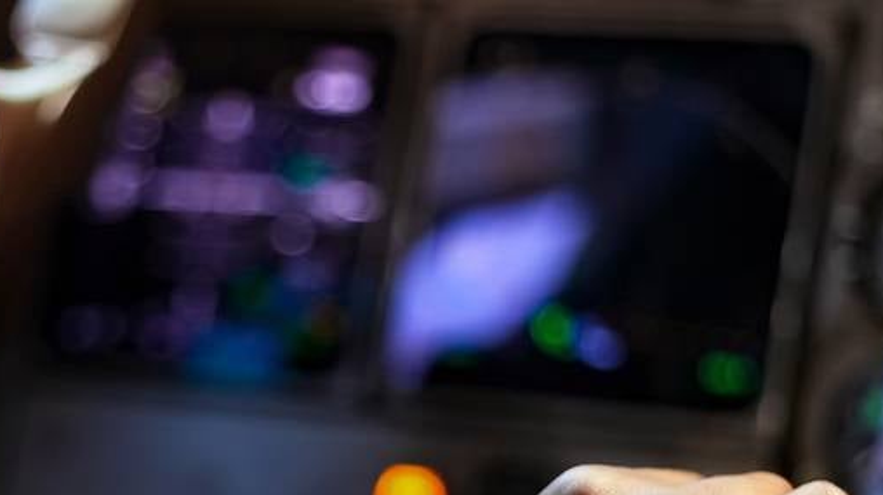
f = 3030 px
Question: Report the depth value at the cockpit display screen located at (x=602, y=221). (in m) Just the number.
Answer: 1.40

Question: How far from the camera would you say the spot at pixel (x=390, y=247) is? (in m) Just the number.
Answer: 1.43

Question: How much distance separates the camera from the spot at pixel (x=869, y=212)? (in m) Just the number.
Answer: 1.34

